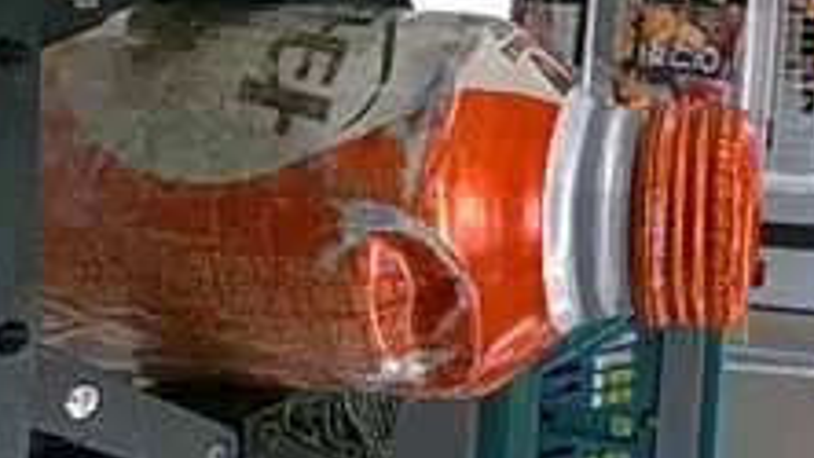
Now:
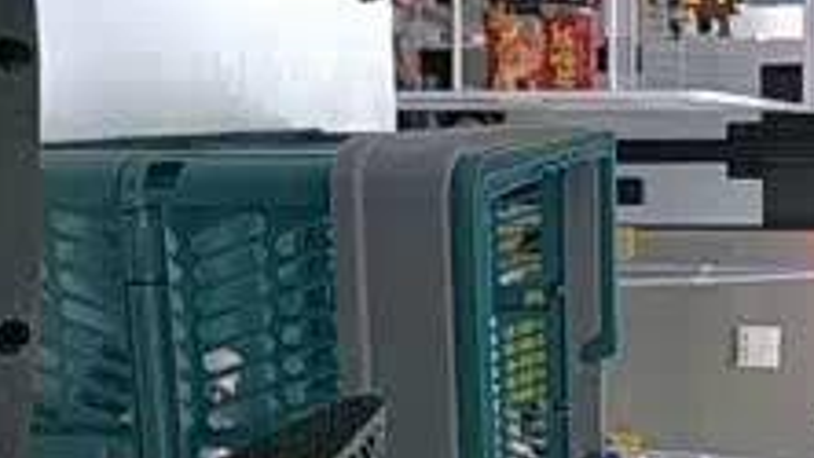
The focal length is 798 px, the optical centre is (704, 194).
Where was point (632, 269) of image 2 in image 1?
[743, 353]
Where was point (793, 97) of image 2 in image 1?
out of view
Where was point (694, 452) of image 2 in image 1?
out of view
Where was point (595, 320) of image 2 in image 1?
out of view
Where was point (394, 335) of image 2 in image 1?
out of view
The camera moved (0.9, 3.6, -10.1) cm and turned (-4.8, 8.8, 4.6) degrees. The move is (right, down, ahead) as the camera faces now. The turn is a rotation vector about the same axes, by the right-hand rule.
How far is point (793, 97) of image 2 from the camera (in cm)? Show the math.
In image 1: out of view, so can't triangulate
Estimated depth ≈ 165.6 cm
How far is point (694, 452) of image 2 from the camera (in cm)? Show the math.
In image 1: out of view, so can't triangulate
Estimated depth ≈ 237.8 cm
